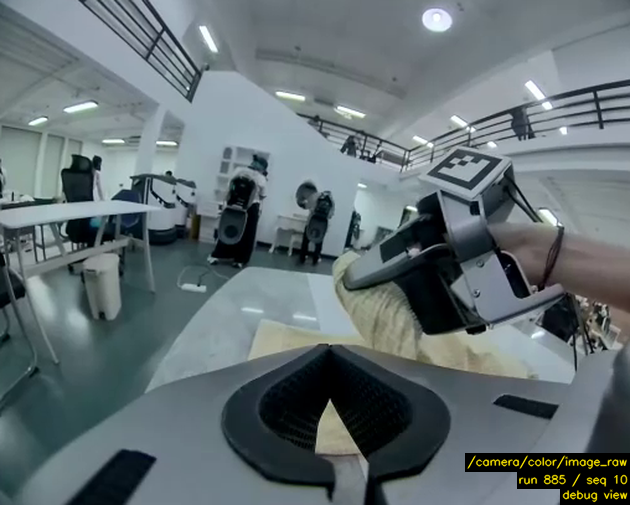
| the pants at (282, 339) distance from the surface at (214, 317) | 0.14 meters |
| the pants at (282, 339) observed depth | 0.25 meters |
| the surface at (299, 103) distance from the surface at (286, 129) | 5.05 meters |
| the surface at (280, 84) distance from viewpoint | 6.05 meters |
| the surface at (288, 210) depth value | 3.81 meters |
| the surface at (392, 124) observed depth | 6.48 meters |
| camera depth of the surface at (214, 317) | 0.31 meters |
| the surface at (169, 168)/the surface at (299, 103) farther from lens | the surface at (299, 103) |
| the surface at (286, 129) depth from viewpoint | 3.43 meters |
